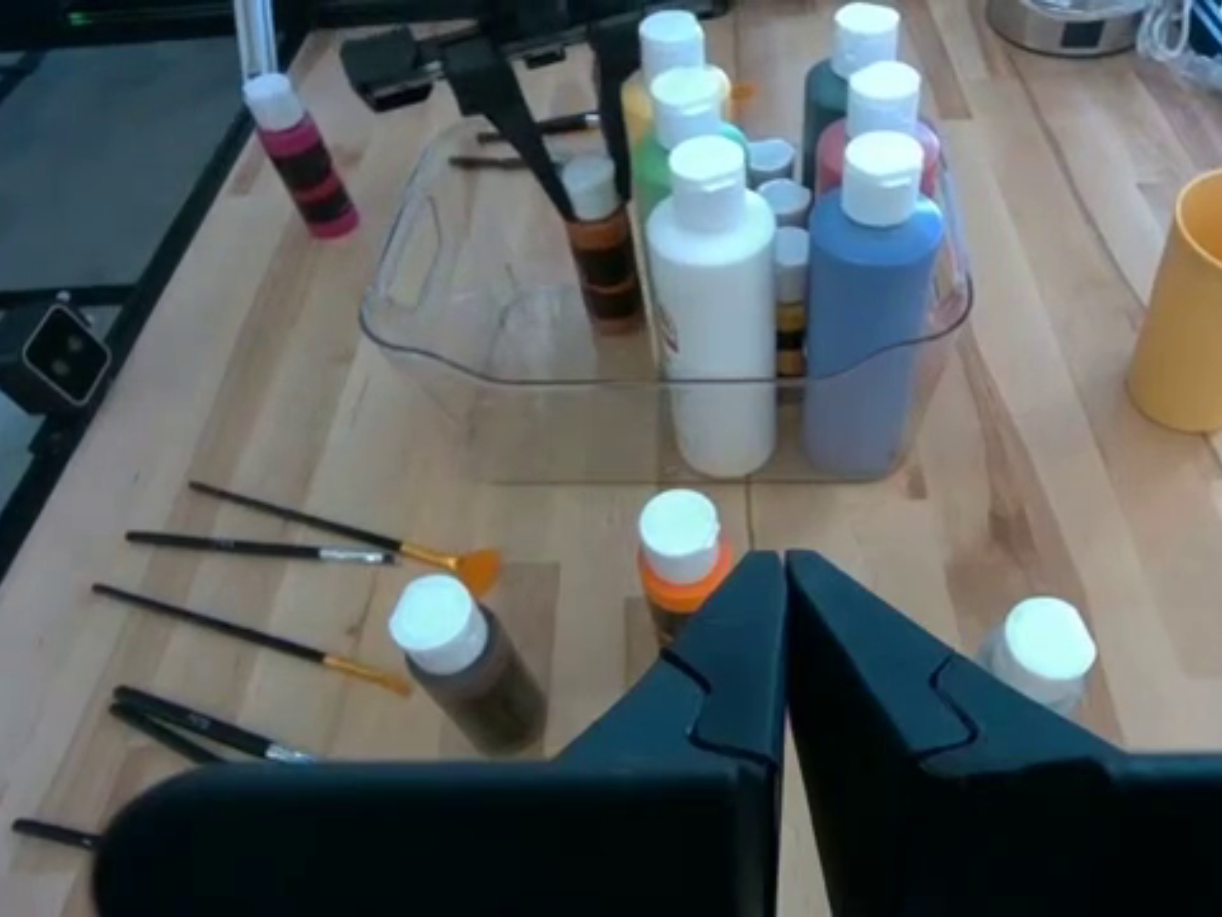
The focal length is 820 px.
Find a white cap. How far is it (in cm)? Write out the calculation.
Location: (436, 622)
Edges: (405, 590), (474, 659)
Span in the image = sqrt((474 - 405)**2 + (659 - 590)**2) = 98 px
Physical span ~ 3.1 cm
Depth = focal length * physical span / span in the image = 820 * 3.1 / 98 = 25.9 cm
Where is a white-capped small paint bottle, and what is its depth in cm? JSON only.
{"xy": [1037, 653], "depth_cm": 24.4}
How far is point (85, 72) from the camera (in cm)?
234.8
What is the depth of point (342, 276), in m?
0.52
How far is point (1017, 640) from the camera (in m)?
0.25
